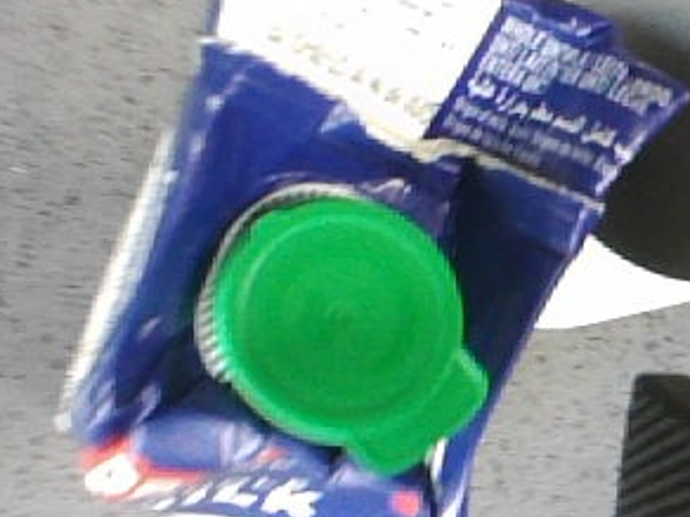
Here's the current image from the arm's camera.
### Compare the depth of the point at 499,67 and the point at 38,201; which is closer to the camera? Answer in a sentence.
The point at 499,67 is in front.

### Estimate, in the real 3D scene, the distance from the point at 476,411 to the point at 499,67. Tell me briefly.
About 5 centimeters apart.

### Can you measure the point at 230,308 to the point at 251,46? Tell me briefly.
3 centimeters or so.

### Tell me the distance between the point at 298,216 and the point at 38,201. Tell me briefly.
Around 21 centimeters.

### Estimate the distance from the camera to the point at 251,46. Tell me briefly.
About 15 centimeters from the camera.

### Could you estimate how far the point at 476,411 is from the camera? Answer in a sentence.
It's about 15 centimeters away.

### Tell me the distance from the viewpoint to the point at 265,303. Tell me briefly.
Somewhere near 15 centimeters.

